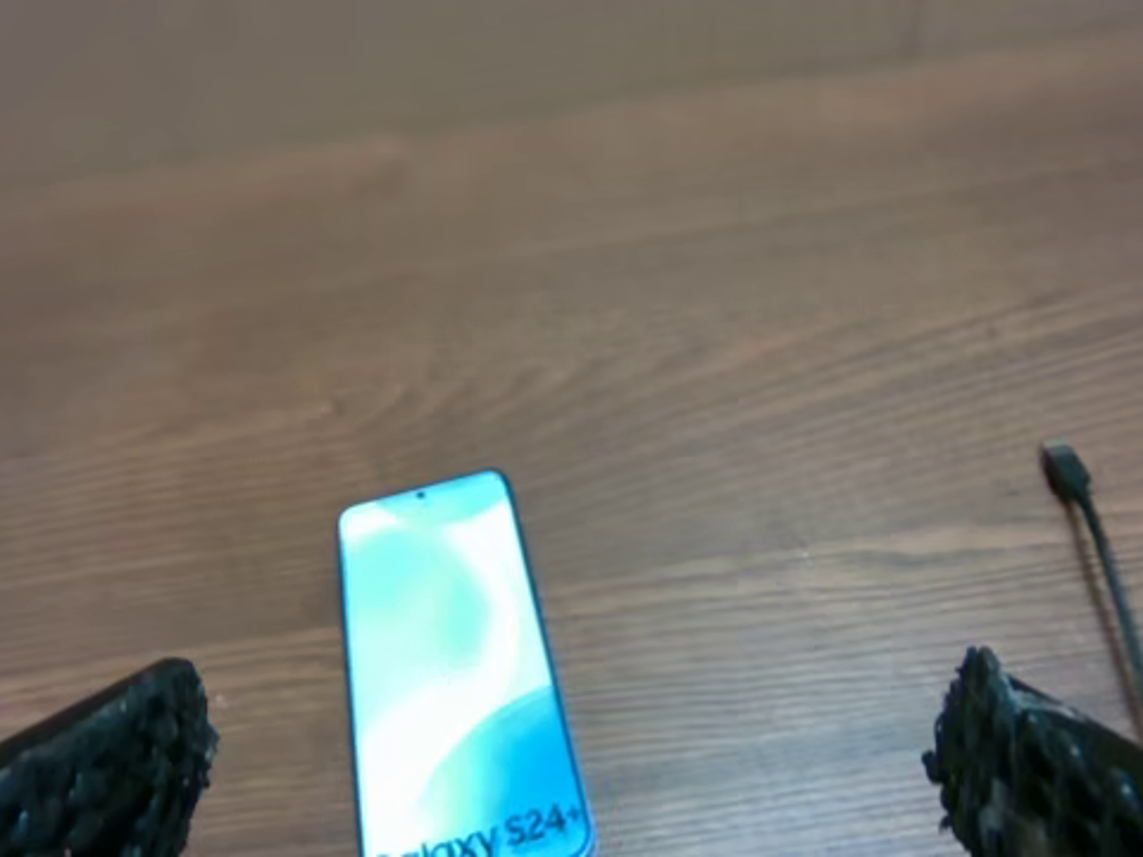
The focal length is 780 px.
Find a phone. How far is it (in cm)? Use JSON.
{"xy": [467, 772], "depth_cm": 26.0}
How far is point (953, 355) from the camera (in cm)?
37.0
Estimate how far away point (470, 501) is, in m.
0.33
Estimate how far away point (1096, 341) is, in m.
0.37
